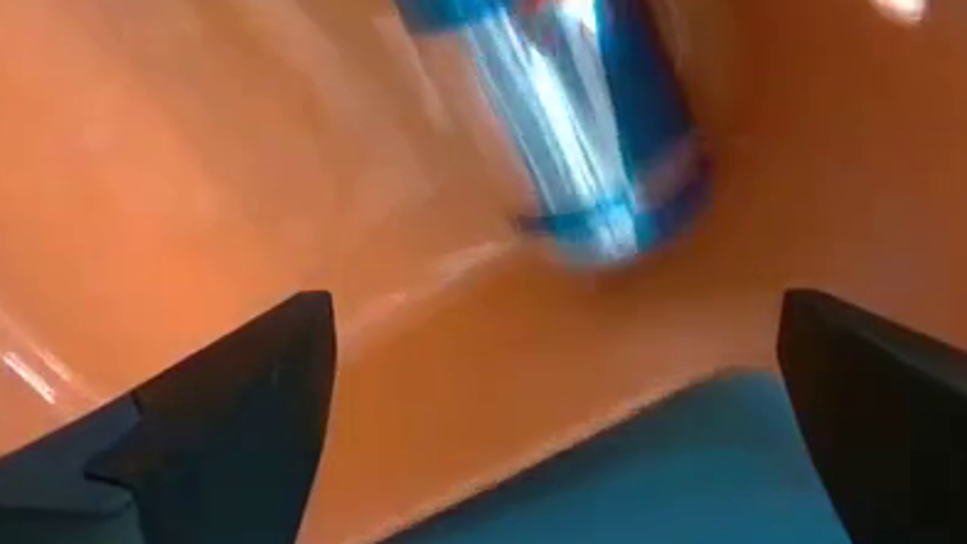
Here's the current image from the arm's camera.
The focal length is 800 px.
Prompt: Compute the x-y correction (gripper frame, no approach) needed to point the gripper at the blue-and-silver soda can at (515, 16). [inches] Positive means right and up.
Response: (-0.2, 1.2)

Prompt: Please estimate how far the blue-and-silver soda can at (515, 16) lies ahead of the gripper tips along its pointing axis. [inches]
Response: 2.9

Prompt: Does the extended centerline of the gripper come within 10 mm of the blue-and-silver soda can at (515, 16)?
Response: No.

